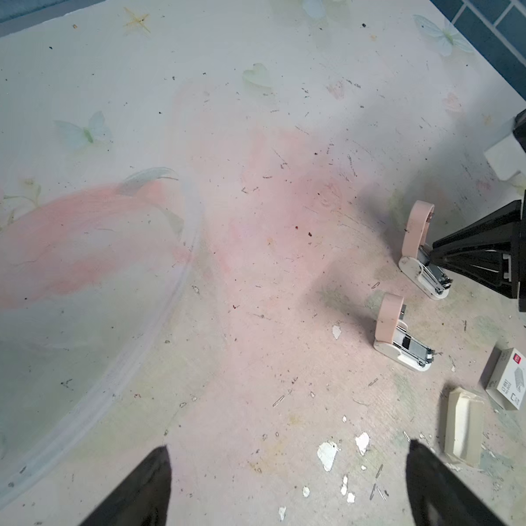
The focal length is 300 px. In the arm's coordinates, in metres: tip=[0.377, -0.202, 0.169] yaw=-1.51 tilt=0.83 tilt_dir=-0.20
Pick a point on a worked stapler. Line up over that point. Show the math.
Worked stapler: at (424, 273)
Going straight down, the gripper lands at: (230, 420)
Offset right in the image ~ 0.191 m
Offset up in the image ~ 0.130 m
Image right, in the arm's axes = (cos(yaw), sin(yaw)) = (cos(-1.51), sin(-1.51)) = (0.061, -0.998)
Image up, in the arm's axes = (-sin(yaw), cos(yaw)) = (0.998, 0.061)
Move = offset right * image right + offset up * image up = 0.191 * (0.061, -0.998) + 0.130 * (0.998, 0.061) = (0.141, -0.183) m
New position = tip + move = (0.377, -0.202) + (0.141, -0.183) = (0.518, -0.385) m
Distance to move = sqrt(0.141**2 + (-0.183)**2) = 0.231 m
Already lined up (within 0.02 m)? 0.231 >= 0.02, so no
